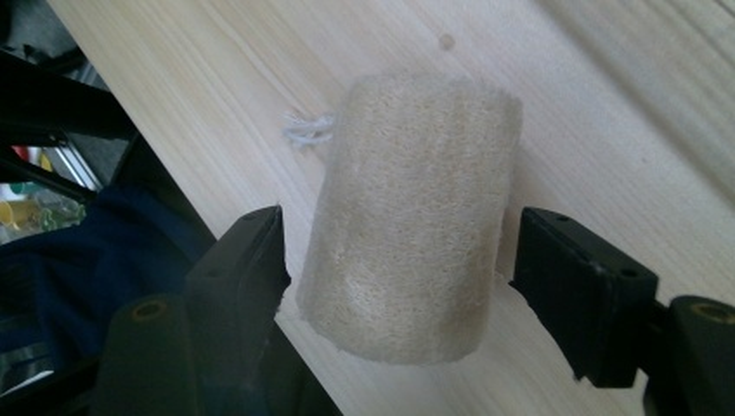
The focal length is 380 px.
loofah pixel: (x=416, y=215)
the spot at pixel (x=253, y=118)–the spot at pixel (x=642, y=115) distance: 16 centimetres
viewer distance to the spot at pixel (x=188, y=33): 20 centimetres
